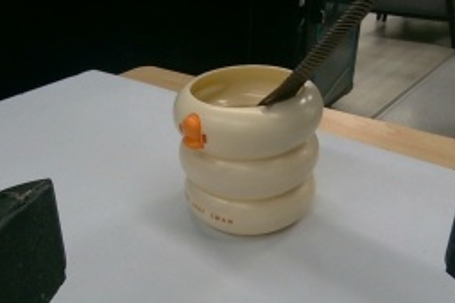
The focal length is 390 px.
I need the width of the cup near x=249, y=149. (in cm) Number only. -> 10
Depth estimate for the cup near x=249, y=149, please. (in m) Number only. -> 0.24
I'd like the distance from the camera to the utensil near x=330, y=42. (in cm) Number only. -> 23
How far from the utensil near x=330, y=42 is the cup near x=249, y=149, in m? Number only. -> 0.08
